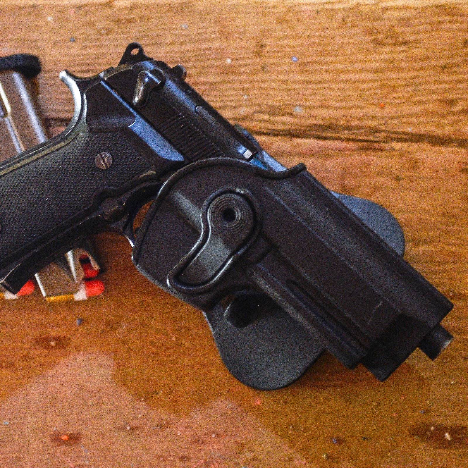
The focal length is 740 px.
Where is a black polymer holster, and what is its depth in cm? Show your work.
Pixel: (285, 273)
Opposite edges: (151, 207), (441, 348)
Apparent size = √((441 − 151)² + (348 − 207)²) = 322 px
Real size ≈ 14.4 cm
Depth = focal length × real size ÷ apparent size = 740 × 14.4 ÷ 322 = 33.1 cm
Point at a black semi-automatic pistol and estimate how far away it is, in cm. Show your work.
Pixel: (204, 228)
Opposite edges: (18, 155), (450, 337)
Apparent size = √((450 − 18)² + (337 − 155)²) = 469 px
Real size ≈ 21.8 cm
Depth = focal length × real size ÷ apparent size = 740 × 21.8 ÷ 469 = 34.4 cm
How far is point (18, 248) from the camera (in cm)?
34.5
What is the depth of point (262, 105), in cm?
40.8
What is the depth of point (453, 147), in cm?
40.0
